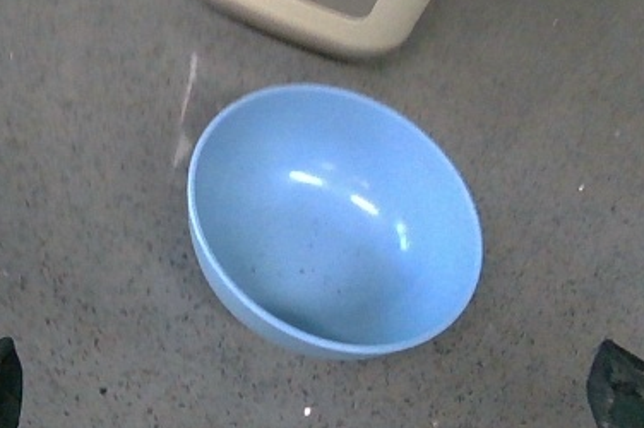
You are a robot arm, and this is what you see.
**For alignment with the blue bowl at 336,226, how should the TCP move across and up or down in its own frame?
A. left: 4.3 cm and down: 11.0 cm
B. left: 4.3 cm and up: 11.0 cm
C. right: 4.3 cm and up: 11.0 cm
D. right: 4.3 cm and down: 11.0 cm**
D. right: 4.3 cm and down: 11.0 cm

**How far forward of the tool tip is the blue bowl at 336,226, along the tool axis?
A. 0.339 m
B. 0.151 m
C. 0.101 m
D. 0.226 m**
D. 0.226 m

